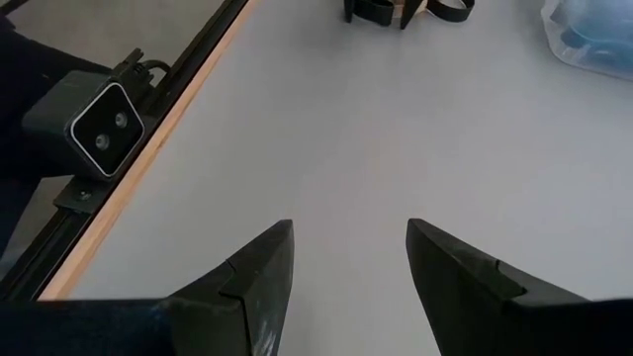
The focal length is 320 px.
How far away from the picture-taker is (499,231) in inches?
8.43

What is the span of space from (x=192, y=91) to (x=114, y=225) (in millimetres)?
118

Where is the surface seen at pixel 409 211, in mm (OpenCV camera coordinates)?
(57, 21, 215)

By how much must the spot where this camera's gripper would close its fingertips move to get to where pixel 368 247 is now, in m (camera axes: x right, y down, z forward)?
(0.017, 0.023, 0.087)

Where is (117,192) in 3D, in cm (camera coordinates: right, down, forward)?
(-12.5, 0.8, 19.4)

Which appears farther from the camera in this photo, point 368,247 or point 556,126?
point 556,126

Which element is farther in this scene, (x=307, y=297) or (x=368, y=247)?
(x=368, y=247)

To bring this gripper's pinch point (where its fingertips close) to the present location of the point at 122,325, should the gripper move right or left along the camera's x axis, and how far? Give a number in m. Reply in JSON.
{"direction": "left", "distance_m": 0.033}

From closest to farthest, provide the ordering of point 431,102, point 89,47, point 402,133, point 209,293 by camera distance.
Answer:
1. point 209,293
2. point 402,133
3. point 431,102
4. point 89,47

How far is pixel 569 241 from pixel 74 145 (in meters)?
0.302

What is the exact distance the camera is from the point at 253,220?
19.7 cm

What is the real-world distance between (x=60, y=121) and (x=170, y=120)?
8.1cm

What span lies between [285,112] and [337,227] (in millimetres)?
104

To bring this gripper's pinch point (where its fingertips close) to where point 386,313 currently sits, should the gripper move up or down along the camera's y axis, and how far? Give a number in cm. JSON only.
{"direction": "down", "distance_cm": 5.5}

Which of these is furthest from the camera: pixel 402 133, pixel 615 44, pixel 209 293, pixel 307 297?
pixel 615 44

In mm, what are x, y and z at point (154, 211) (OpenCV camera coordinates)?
(-101, 19, 192)

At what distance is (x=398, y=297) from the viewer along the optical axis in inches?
7.14

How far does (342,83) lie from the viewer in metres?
0.280

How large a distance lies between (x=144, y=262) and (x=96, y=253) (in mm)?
27

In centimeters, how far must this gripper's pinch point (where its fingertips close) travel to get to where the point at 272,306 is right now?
4.1

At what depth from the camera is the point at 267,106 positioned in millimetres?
253

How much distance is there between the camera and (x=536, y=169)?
0.250 meters

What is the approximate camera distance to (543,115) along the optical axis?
0.290 metres

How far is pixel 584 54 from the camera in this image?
331 millimetres

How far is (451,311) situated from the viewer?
7.7 cm

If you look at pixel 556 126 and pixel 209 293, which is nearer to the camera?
pixel 209 293

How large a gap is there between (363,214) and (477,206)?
82mm
